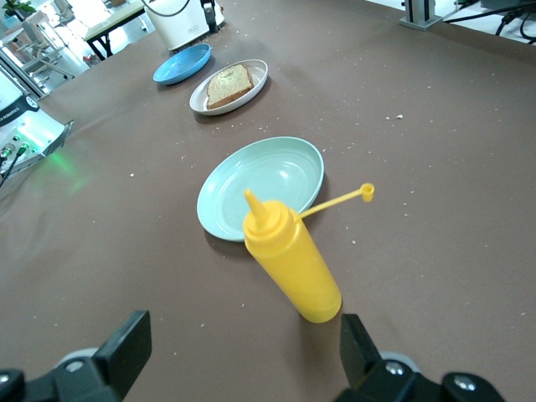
[request] I'd like to know the width of the bottle located at (278, 239). A rough figure will do. Tell me briefly.
[reply] 2 inches
[request] Depth to the bottle located at (278, 239), please. A rough figure will do. Tell me briefly.
[reply] It's 9 inches away.
[request] What's the camera's distance to the mint-green plate located at (281, 167)? A rough figure will do. Tell me briefly.
[reply] Somewhere near 20 inches.
